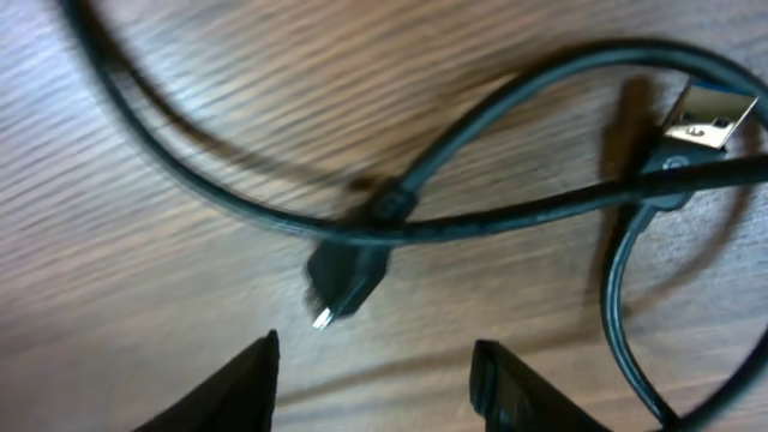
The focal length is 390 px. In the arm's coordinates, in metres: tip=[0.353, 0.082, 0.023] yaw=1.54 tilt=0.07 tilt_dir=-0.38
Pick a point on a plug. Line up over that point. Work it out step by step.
Plug: at (348, 268)
Where the gripper would land: (382, 284)
Gap right in the image ≈ -0.009 m
Gap up in the image ≈ 0.007 m
Image right, in the arm's axes = (cos(yaw), sin(yaw)) = (cos(1.54), sin(1.54)) = (0.031, 1.000)
Image up, in the arm's axes = (-sin(yaw), cos(yaw)) = (-1.000, 0.031)
Move = gap right * image right + gap up * image up = -0.009 * (0.031, 1.000) + 0.007 * (-1.000, 0.031) = (-0.007, -0.009) m
Goal = tip + move = (0.353, 0.082) + (-0.007, -0.009) = (0.346, 0.073) m
Distance to move = sqrt((-0.007)^2 + (-0.009)^2) = 0.011 m
Lined up before the move (within 0.02 m)? 0.011 < 0.02, so yes
